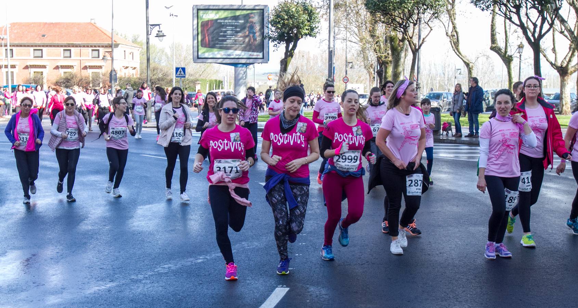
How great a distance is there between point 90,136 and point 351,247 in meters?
17.5

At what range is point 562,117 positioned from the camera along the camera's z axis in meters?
32.4

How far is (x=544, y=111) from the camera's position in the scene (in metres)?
6.63

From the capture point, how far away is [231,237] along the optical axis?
7031mm

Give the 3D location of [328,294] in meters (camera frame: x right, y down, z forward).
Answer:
(0.32, 1.14, 5.00)

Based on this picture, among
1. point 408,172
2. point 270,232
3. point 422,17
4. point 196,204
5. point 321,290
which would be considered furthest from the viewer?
point 422,17

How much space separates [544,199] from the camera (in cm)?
950

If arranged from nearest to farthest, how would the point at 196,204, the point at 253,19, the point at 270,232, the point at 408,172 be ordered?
the point at 408,172 → the point at 270,232 → the point at 196,204 → the point at 253,19

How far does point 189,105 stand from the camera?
53.8 meters

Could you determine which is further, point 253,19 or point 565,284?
point 253,19

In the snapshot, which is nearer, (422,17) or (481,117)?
(422,17)

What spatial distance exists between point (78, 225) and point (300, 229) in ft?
11.8

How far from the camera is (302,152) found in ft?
18.2

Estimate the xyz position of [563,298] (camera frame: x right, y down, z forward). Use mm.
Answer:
(2166, 1145, 4867)

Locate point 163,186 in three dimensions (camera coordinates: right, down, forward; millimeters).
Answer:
(-2231, 575, 10961)

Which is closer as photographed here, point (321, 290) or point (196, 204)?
point (321, 290)

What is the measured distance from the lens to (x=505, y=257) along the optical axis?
20.0ft

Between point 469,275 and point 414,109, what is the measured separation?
1.74 metres

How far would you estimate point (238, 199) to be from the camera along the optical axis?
5.48 meters

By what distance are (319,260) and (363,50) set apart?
37.6 meters

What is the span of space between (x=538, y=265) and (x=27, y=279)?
4.70m

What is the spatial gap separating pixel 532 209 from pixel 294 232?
4.62 meters

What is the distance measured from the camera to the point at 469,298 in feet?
16.1
